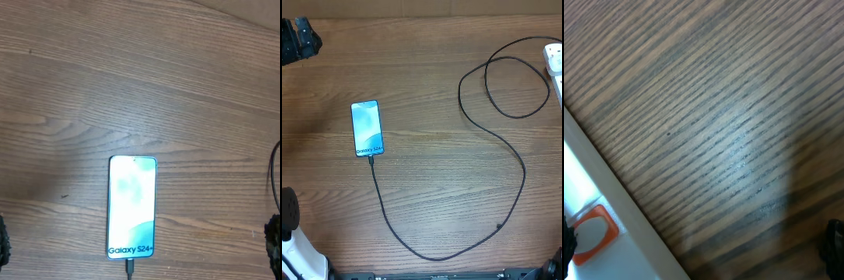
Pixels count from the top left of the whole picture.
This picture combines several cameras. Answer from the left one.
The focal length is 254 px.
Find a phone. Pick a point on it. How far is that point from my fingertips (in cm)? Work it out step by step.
Where the fingertips would meet: pixel (126, 229), depth: about 9.5 cm
Phone: pixel (134, 243), depth: about 38.9 cm
Forward = object depth - fingertip depth = 38.9 - 9.5 = 29.4 cm
Right of the fingertips: about 1.0 cm
Down from the fingertips: about 12.5 cm
Distance = sqrt(forward^2 + right^2 + down^2) = sqrt(29.4^2 + 1.0^2 + 12.5^2) = 32.0 cm
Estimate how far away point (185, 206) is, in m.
0.424
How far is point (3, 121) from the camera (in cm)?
35.6
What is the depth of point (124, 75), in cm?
40.5
